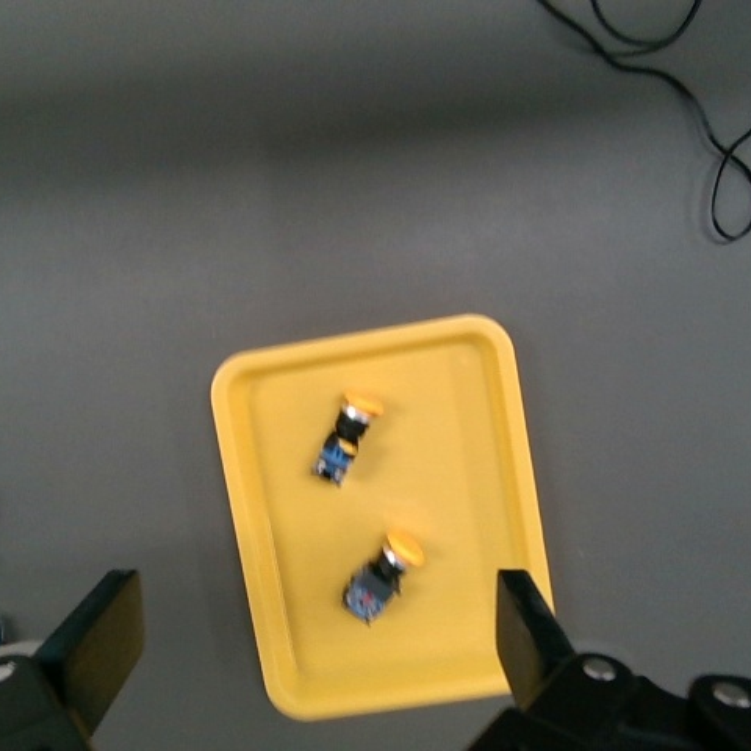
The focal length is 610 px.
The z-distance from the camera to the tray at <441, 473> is 55 cm.
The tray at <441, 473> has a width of 27 cm.
